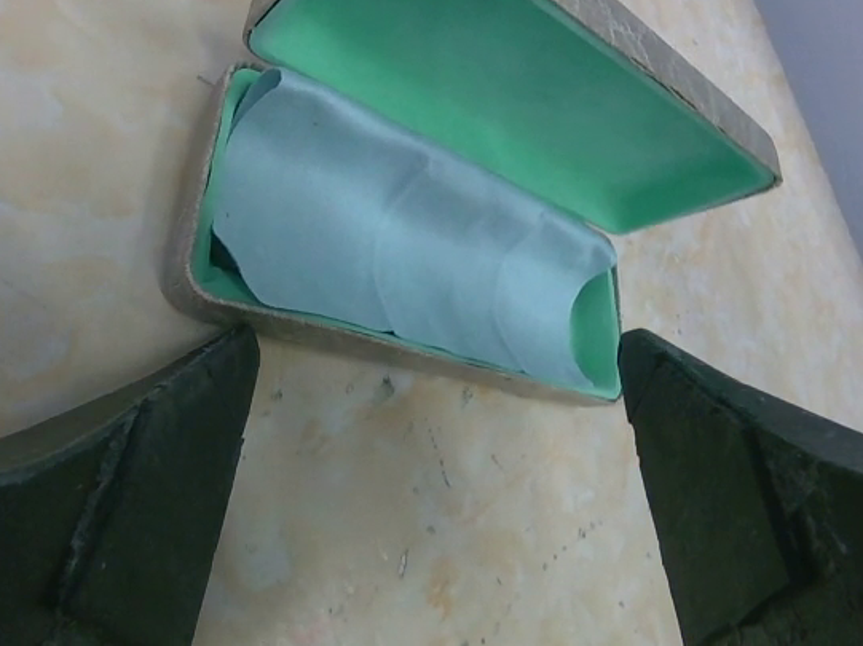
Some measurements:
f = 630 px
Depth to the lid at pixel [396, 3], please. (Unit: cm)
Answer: 13.9 cm
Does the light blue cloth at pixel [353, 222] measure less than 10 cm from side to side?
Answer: yes
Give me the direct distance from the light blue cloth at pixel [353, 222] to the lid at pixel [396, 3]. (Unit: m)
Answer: 0.058 m
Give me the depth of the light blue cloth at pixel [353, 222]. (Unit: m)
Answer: 0.170 m
